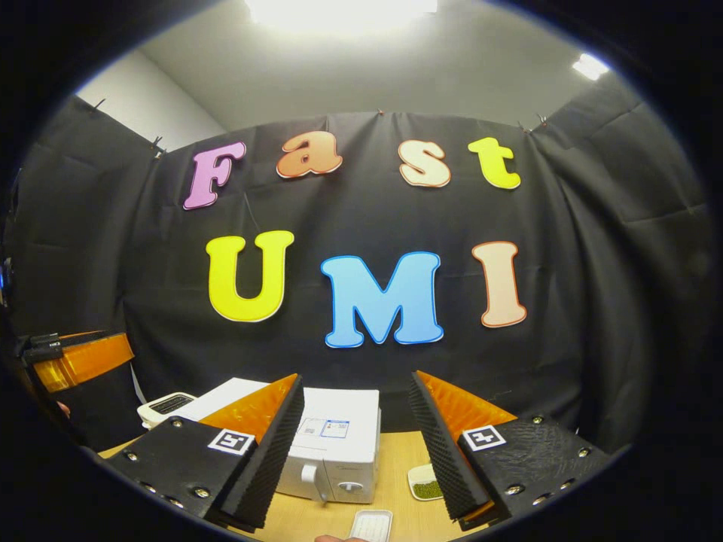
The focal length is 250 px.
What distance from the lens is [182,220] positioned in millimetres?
701

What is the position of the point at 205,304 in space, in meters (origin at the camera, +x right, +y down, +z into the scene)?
(-0.512, 0.123, 0.666)

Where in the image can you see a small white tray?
(372, 523)

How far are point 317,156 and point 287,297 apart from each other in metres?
0.542

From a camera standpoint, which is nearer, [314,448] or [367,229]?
[314,448]

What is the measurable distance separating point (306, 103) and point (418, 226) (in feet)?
5.572

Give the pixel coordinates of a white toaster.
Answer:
(166, 406)

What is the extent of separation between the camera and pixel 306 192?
71.3 cm

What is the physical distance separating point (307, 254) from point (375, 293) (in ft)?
0.774

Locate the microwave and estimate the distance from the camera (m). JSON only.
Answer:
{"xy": [336, 441], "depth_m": 0.304}

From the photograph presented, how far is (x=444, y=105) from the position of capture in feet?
4.472

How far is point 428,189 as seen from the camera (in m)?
0.717

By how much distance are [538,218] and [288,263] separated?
876 millimetres

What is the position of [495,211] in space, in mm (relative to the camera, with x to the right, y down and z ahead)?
(454, -227, 701)

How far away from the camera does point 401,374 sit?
2.134ft

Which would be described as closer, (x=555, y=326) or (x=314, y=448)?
(x=314, y=448)

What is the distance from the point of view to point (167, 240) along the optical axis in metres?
0.676

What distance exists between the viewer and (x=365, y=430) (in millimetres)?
341

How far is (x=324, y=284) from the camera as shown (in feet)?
2.248

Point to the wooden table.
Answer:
(396, 458)

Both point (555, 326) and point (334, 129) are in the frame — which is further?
point (334, 129)
